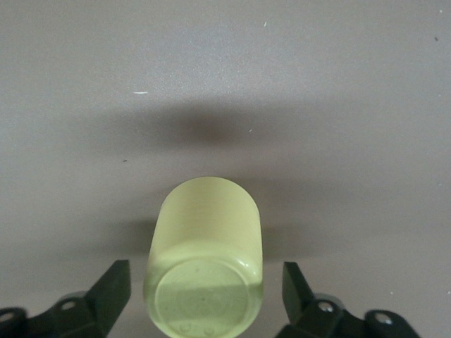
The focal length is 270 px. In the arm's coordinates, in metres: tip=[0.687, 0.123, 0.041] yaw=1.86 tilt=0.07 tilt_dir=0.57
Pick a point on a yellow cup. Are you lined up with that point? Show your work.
Yellow cup: at (204, 261)
Where the gripper would land: (209, 269)
Offset right in the image ~ 0.000 m
Offset up in the image ~ 0.028 m
Image right, in the arm's axes = (cos(yaw), sin(yaw)) = (cos(1.86), sin(1.86)) = (-0.285, 0.958)
Image up, in the arm's axes = (-sin(yaw), cos(yaw)) = (-0.958, -0.285)
Move = offset right * image right + offset up * image up = 0.000 * (-0.285, 0.958) + 0.028 * (-0.958, -0.285) = (-0.027, -0.008) m
Goal = tip + move = (0.687, 0.123) + (-0.027, -0.008) = (0.660, 0.115) m
Distance to move = sqrt((-0.027)**2 + (-0.008)**2) = 0.028 m
Lined up (within 0.02 m)? 0.028 >= 0.02, so no
